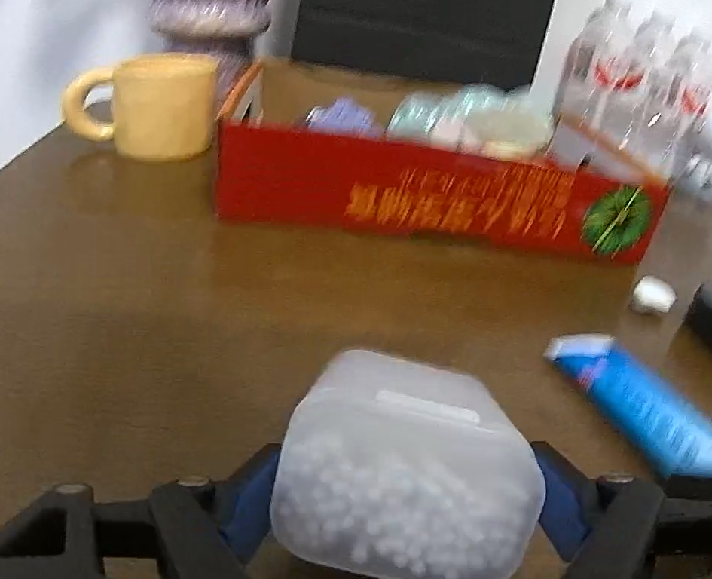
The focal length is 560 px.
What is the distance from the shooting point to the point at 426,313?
30.7 cm

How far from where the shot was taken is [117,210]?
14.34 inches

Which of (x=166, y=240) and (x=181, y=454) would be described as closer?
(x=181, y=454)

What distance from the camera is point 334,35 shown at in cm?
51.9

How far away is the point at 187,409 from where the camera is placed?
221 mm

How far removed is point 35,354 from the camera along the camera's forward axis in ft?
0.76

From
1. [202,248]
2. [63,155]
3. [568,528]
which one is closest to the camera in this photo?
[568,528]

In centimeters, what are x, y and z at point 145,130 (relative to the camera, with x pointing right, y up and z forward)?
(-17.7, 13.2, 43.5)

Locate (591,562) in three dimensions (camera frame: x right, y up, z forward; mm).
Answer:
(33, -39, 68)

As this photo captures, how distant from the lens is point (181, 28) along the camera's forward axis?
1.630 ft

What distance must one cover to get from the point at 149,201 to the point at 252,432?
0.23 metres

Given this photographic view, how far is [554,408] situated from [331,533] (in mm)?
171

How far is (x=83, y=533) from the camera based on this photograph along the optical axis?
7.9 cm

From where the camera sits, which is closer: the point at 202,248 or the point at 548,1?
the point at 202,248

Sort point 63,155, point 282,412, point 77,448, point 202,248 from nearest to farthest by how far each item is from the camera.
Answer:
point 77,448 < point 282,412 < point 202,248 < point 63,155

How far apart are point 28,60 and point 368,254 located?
577 mm

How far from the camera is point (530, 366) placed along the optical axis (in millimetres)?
276

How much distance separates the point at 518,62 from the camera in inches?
21.08

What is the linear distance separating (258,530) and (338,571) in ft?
0.23

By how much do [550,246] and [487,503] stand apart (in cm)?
31.6

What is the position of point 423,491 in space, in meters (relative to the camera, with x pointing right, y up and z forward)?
(0.013, -0.042, 0.111)

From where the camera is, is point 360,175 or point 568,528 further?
point 360,175

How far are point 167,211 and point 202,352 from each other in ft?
0.51
